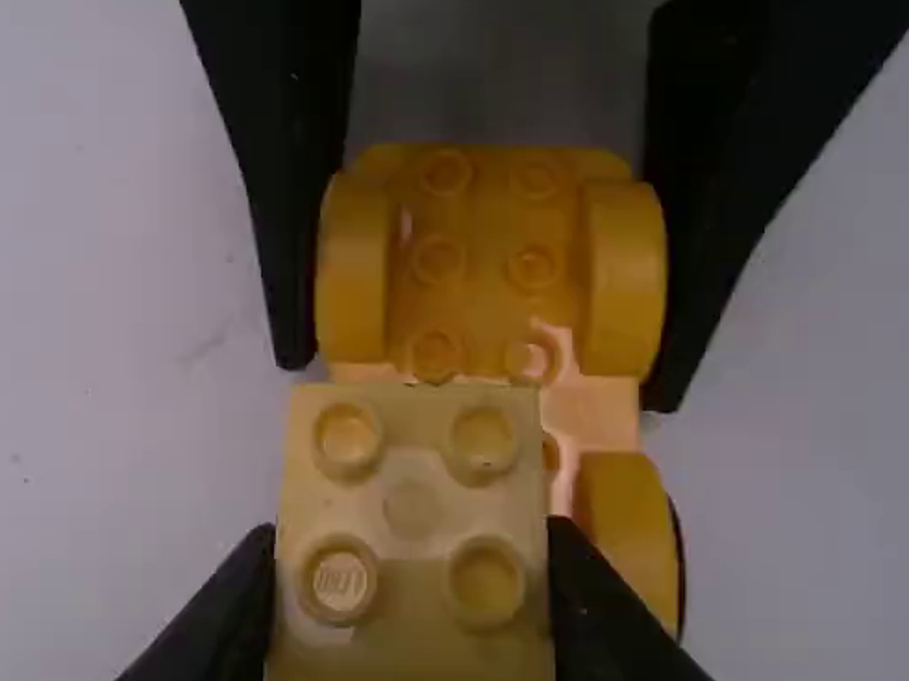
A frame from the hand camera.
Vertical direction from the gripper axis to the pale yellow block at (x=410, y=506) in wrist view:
up
